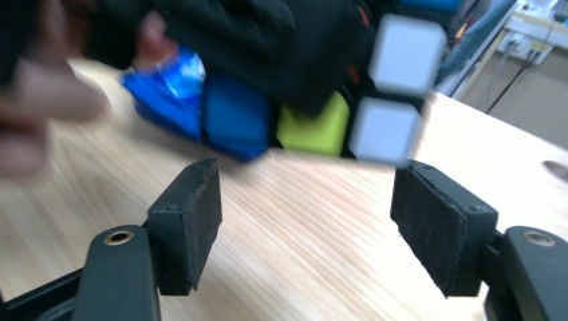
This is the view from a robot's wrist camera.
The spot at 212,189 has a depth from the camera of 114 mm.
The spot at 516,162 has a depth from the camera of 339 mm.
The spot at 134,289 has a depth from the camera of 62 mm.
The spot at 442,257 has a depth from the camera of 91 mm.
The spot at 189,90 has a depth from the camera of 261 mm.
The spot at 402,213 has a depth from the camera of 114 mm.
